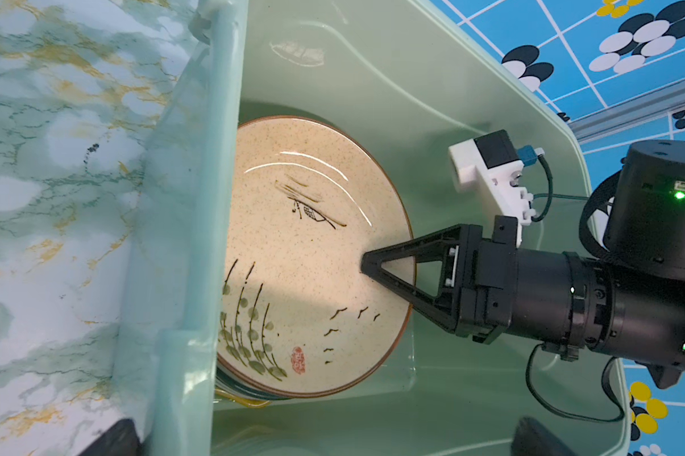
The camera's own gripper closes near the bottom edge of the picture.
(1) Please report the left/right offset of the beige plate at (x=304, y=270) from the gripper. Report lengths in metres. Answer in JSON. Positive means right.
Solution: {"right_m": -0.010}
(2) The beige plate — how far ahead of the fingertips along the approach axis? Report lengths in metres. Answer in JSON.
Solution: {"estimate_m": 0.171}
